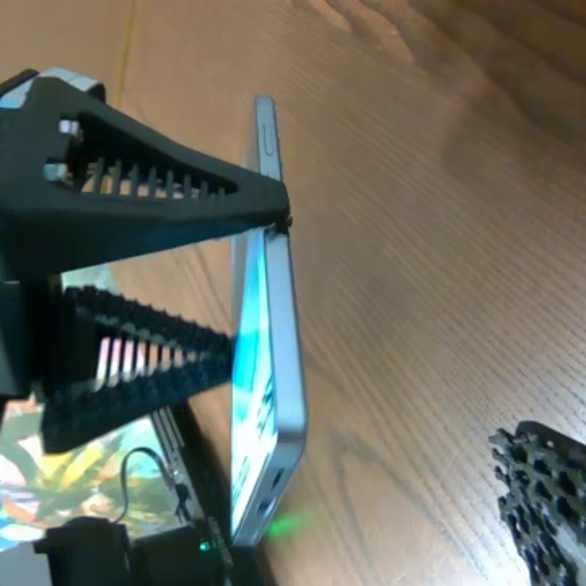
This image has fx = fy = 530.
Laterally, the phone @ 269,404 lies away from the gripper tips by 0.010 m to the right.
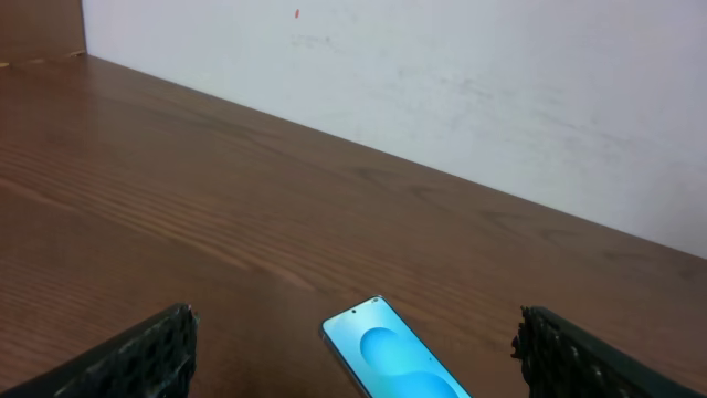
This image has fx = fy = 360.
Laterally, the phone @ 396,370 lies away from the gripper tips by 0.030 m to the right.
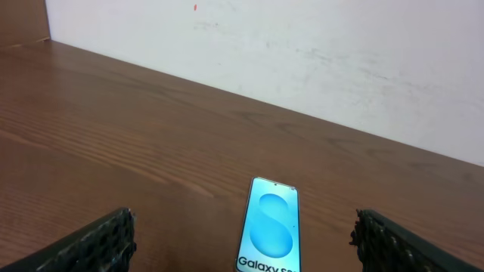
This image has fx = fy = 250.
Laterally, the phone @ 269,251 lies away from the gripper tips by 0.029 m to the right.
